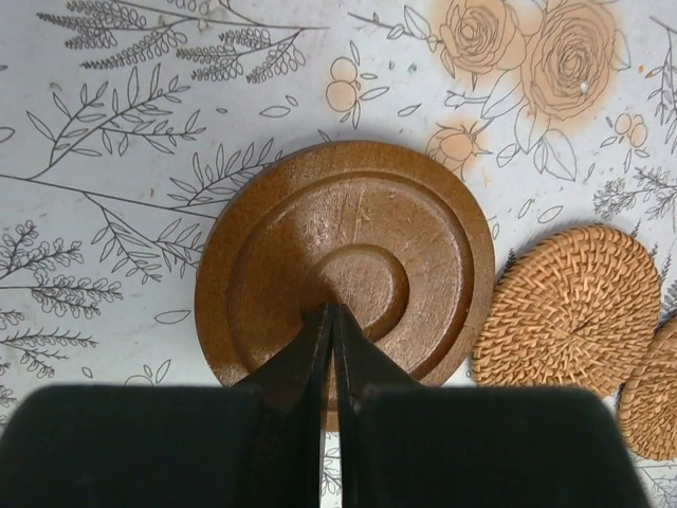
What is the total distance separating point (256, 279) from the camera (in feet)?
0.437

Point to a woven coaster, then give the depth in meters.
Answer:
[575, 307], 0.180 meters

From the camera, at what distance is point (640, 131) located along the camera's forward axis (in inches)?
6.62

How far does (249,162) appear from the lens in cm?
13.0

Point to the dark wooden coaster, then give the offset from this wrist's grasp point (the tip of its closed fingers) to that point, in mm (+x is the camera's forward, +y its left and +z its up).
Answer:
[344,265], offset (-8, -5, 17)

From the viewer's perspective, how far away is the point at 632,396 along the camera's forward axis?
0.695ft

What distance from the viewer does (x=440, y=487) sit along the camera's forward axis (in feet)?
0.098

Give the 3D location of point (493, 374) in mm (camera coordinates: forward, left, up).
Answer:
(179, -67, -50)

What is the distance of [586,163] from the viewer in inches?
6.52

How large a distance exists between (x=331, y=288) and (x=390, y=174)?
4.3 centimetres

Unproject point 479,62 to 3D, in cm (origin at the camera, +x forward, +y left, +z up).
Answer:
(14.1, -4.8, 6.8)

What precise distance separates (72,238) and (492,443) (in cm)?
13.2

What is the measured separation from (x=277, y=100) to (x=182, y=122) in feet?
0.096

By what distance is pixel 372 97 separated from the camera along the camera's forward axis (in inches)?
5.30

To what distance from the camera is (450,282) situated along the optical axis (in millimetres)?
153

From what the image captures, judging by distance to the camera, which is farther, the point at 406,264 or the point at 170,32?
the point at 406,264

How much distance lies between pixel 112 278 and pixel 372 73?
0.106 metres

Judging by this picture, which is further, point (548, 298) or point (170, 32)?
point (548, 298)

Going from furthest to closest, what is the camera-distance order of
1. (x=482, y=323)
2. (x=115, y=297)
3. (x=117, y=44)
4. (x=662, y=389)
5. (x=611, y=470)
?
(x=662, y=389)
(x=482, y=323)
(x=115, y=297)
(x=117, y=44)
(x=611, y=470)
